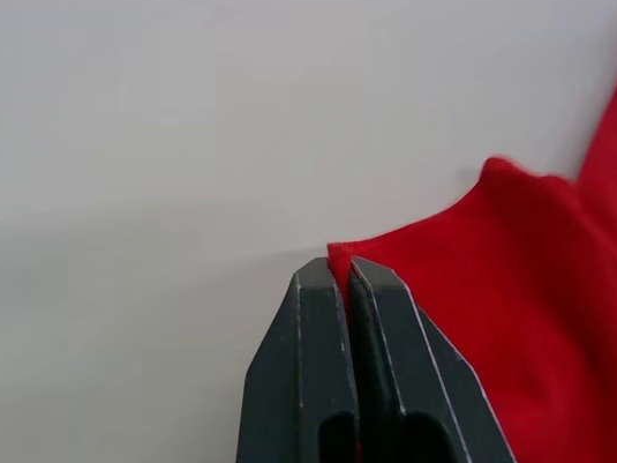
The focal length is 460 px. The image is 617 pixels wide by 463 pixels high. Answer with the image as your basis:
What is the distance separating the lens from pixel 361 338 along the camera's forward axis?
0.070 metres

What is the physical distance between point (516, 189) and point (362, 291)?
6.7 cm

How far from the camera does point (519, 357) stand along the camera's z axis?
0.317 ft

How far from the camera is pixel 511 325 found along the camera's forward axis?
101 millimetres

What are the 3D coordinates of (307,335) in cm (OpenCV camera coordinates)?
(0.0, 1.5, 6.4)

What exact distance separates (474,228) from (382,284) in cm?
5.2

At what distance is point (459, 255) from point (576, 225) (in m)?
0.029

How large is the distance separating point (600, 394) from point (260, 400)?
0.077 m

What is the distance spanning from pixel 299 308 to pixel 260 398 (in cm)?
1.5

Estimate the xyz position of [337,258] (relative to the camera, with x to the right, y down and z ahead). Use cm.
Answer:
(0.6, 0.5, 9.1)

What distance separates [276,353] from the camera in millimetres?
64

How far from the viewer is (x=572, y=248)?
10.9cm

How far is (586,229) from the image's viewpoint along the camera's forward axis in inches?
4.32

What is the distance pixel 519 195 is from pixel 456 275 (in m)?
0.030

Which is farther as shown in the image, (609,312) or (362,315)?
(609,312)

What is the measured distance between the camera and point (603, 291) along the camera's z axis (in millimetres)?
102

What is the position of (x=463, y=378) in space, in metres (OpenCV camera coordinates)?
(0.021, 0.020, 0.061)

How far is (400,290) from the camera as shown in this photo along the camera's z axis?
74 mm

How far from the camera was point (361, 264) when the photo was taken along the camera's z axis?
86 millimetres

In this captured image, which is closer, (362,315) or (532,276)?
(362,315)
